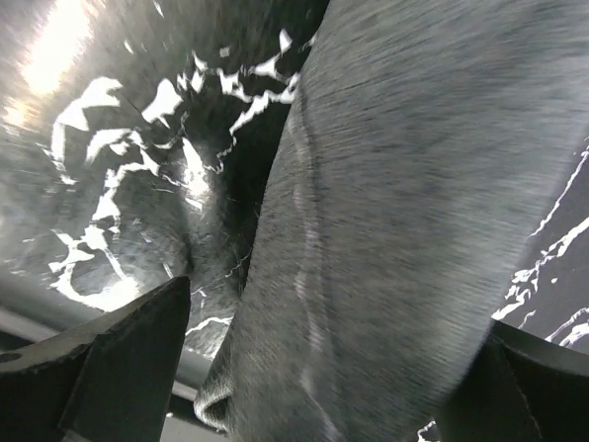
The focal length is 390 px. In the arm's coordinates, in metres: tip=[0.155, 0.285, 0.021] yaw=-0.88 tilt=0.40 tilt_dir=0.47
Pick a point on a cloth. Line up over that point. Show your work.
Cloth: at (439, 118)
Going straight down, the gripper lands at: (294, 291)
Offset right in the image ~ 0.031 m
Offset up in the image ~ 0.070 m
Image right, in the arm's axes = (cos(yaw), sin(yaw)) = (cos(-0.88), sin(-0.88)) = (0.637, -0.771)
Image up, in the arm's axes = (-sin(yaw), cos(yaw)) = (0.771, 0.637)
Move = offset right * image right + offset up * image up = 0.031 * (0.637, -0.771) + 0.070 * (0.771, 0.637) = (0.074, 0.021) m
Target = tip + move = (0.155, 0.285) + (0.074, 0.021) = (0.229, 0.306) m
Length of the move = sqrt(0.074**2 + 0.021**2) = 0.077 m
Lined up already (within 0.02 m)? 0.077 >= 0.02, so no
